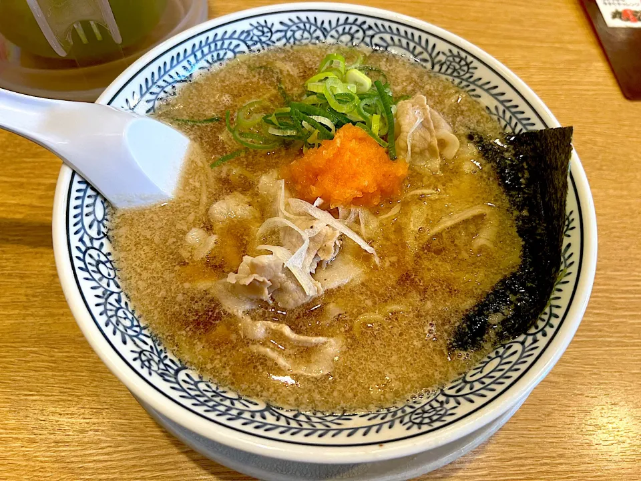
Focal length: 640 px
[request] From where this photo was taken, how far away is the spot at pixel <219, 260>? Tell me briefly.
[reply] Around 9.7 inches.
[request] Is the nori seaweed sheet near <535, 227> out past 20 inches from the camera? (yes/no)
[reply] No
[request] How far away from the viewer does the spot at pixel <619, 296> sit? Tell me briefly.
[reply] About 10.8 inches from the camera.
